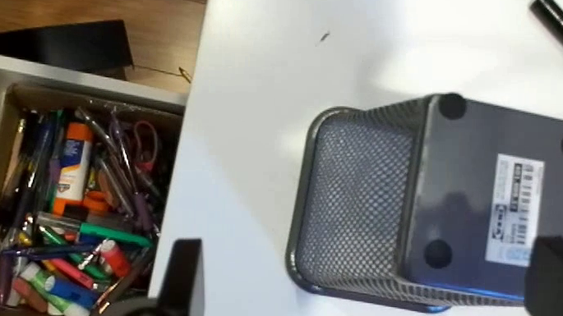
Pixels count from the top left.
Of the two, the point at column 48, row 250 and the point at column 442, row 305, the one nearest the camera is the point at column 442, row 305.
Of the two, the point at column 376, row 38 and the point at column 89, row 138, the one nearest the camera is the point at column 376, row 38.
Of the two, the point at column 33, row 165 and the point at column 358, row 75, the one nearest the camera is the point at column 358, row 75.
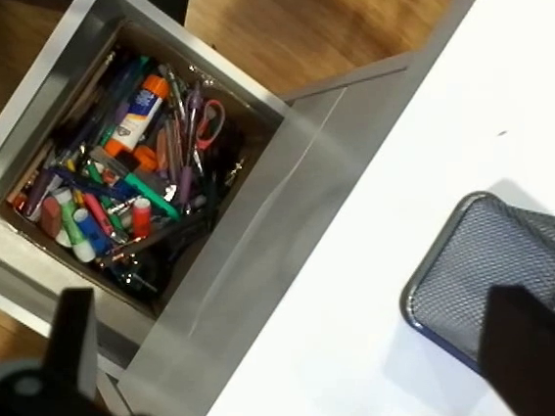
Of the two, the point at column 218, row 106 and the point at column 447, row 401, the one nearest the camera is the point at column 447, row 401.
Of the two, the point at column 153, row 61 and the point at column 490, row 115, the one nearest the camera is the point at column 490, row 115.
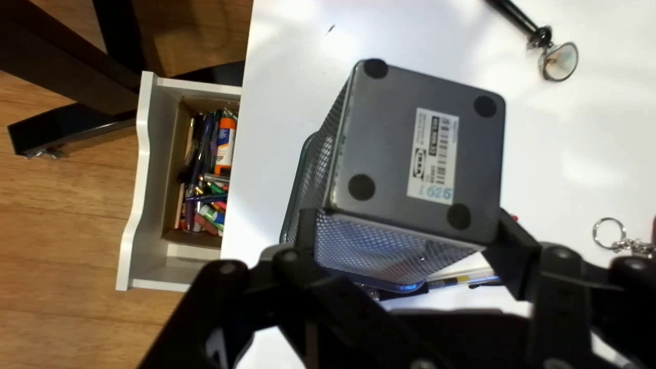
Of the two, the point at column 464, row 25 and the point at column 491, row 325, the one nearest the camera is the point at column 491, row 325.
Of the two, the point at column 62, row 65 and the point at column 280, row 96, the one nearest the camera is the point at column 280, row 96.
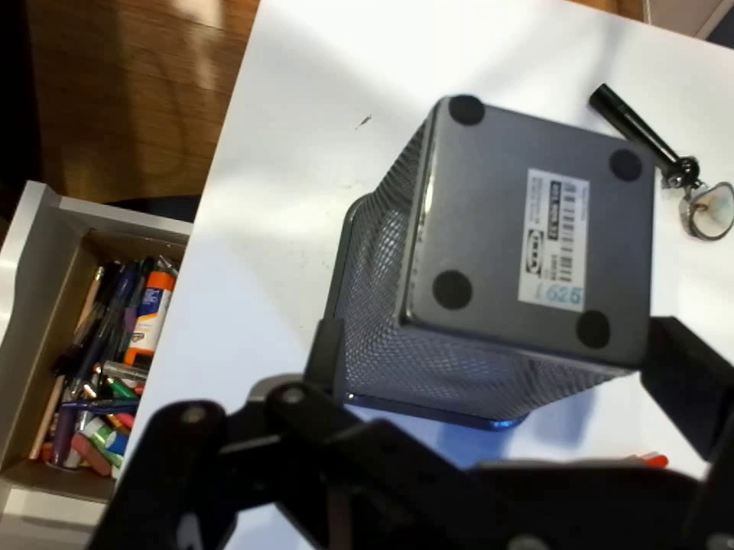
Of the two, the point at column 727, row 253 and the point at column 599, row 485, the one nearest the camera is the point at column 599, row 485.
Of the two, the point at column 80, row 96 and the point at column 569, row 27, the one nearest the camera is the point at column 569, row 27.
